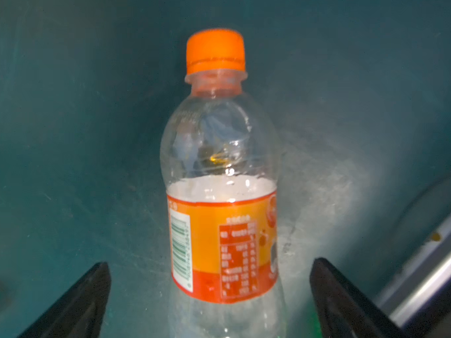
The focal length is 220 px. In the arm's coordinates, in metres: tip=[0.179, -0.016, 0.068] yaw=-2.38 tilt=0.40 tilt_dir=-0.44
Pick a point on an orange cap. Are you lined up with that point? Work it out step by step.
Orange cap: pixel (215, 50)
Spot straight below the gripper: (201, 271)
Gap right in the picture ~ 0.004 m
Gap up in the picture ~ 0.090 m
Picture right, in the arm's axes = (cos(yaw), sin(yaw)) = (cos(-2.38), sin(-2.38)) = (-0.724, -0.690)
Picture up, in the arm's axes = (-sin(yaw), cos(yaw)) = (0.690, -0.724)
Move = gap right * picture right + gap up * picture up = 0.004 * (-0.724, -0.690) + 0.090 * (0.690, -0.724) = (0.059, -0.068) m
New position = tip + move = (0.179, -0.016) + (0.059, -0.068) = (0.238, -0.084) m
Distance to move = sqrt(0.059**2 + (-0.068)**2) = 0.090 m
Lined up (within 0.02 m)? 0.090 >= 0.02, so no
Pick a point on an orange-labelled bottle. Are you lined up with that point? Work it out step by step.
Orange-labelled bottle: pixel (219, 140)
Spot straight below the gripper: (201, 271)
Gap right in the picture ~ 0.007 m
Gap up in the picture ~ 0.052 m
Picture right, in the arm's axes = (cos(yaw), sin(yaw)) = (cos(-2.38), sin(-2.38)) = (-0.724, -0.690)
Picture up, in the arm's axes = (-sin(yaw), cos(yaw)) = (0.690, -0.724)
Move = gap right * picture right + gap up * picture up = 0.007 * (-0.724, -0.690) + 0.052 * (0.690, -0.724) = (0.031, -0.042) m
New position = tip + move = (0.179, -0.016) + (0.031, -0.042) = (0.210, -0.058) m
Distance to move = sqrt(0.031**2 + (-0.042)**2) = 0.052 m
Lined up (within 0.02 m)? 0.052 >= 0.02, so no
